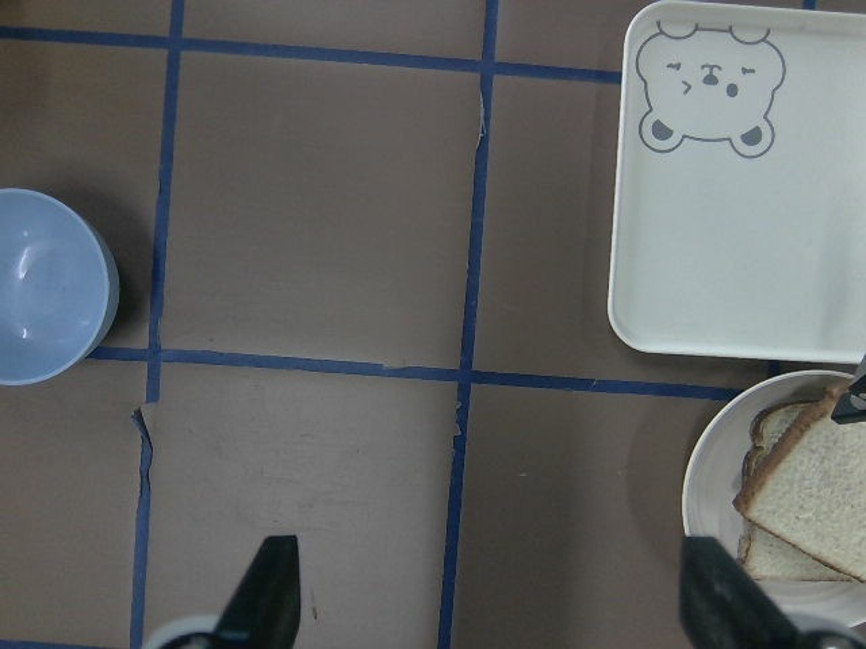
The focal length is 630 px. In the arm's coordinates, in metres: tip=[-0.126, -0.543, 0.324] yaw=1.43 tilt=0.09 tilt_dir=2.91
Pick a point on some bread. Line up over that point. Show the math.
Bread: pixel (804, 494)
Going straight down, the gripper lands at: (449, 393)
Error right in the picture ≈ 0.263 m
Error up in the picture ≈ -0.075 m
Picture right, in the arm's axes = (cos(yaw), sin(yaw)) = (cos(1.43), sin(1.43)) = (0.140, 0.990)
Picture up, in the arm's axes = (-sin(yaw), cos(yaw)) = (-0.990, 0.140)
Move = error right × picture right + error up × picture up = 0.263 × (0.140, 0.990) + (-0.075) × (-0.990, 0.140) = (0.111, 0.250) m
Target = tip + move = (-0.126, -0.543) + (0.111, 0.250) = (-0.015, -0.293) m
Distance to move = √(0.111² + 0.250²) = 0.274 m
Lined up before moving (within 0.02 m)? 0.274 ≥ 0.02, so no
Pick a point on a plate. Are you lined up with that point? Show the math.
Plate: pixel (711, 486)
Going straight down, the gripper lands at: (449, 393)
Error right in the picture ≈ 0.203 m
Error up in the picture ≈ -0.074 m
Picture right, in the arm's axes = (cos(yaw), sin(yaw)) = (cos(1.43), sin(1.43)) = (0.140, 0.990)
Picture up, in the arm's axes = (-sin(yaw), cos(yaw)) = (-0.990, 0.140)
Move = error right × picture right + error up × picture up = 0.203 × (0.140, 0.990) + (-0.074) × (-0.990, 0.140) = (0.102, 0.191) m
Target = tip + move = (-0.126, -0.543) + (0.102, 0.191) = (-0.024, -0.352) m
Distance to move = √(0.102² + 0.191²) = 0.217 m
Lined up (within 0.02 m)? 0.217 ≥ 0.02, so no
